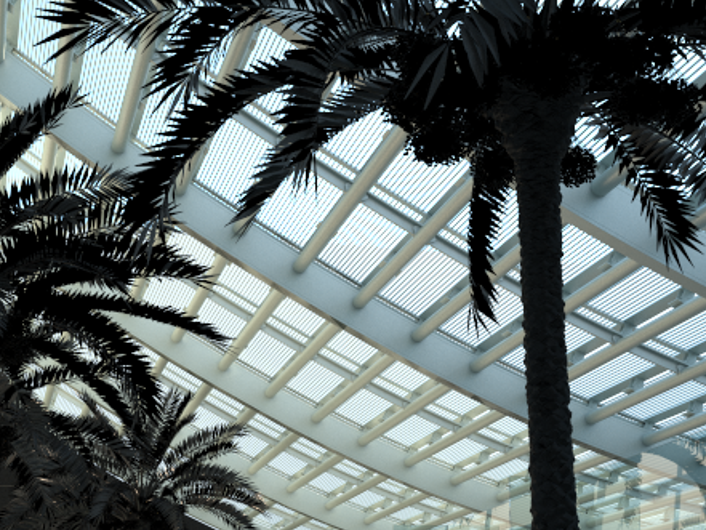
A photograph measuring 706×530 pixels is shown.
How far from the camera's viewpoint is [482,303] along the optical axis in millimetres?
9775

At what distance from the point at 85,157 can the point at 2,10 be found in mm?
2241

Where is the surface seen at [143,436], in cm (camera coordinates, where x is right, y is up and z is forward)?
(-206, -169, 1384)

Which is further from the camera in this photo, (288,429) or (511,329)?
(288,429)

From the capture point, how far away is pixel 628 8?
7.81 meters

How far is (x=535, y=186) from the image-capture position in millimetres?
7752

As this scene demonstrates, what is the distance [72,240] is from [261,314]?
378 inches

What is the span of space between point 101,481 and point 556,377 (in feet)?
65.8

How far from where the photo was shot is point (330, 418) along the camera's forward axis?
25.6 m

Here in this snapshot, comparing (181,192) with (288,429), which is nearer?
(181,192)

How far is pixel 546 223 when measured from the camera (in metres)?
7.69

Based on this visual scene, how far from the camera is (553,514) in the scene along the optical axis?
7183 mm

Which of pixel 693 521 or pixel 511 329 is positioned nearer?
pixel 693 521

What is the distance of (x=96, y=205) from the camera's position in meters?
12.2

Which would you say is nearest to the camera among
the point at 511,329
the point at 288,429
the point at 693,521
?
the point at 693,521

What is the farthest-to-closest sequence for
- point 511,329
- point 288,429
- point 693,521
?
1. point 288,429
2. point 511,329
3. point 693,521

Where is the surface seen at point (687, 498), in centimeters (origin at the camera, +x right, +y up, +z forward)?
(201, -139, 820)

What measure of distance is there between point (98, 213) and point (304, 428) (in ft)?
45.0

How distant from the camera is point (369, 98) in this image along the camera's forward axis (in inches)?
350

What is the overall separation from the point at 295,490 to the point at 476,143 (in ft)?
76.2

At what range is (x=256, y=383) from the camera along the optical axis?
25.4 meters

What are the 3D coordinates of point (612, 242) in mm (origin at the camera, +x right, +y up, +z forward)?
(2655, 231, 14324)

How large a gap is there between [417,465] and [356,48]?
18.0 metres
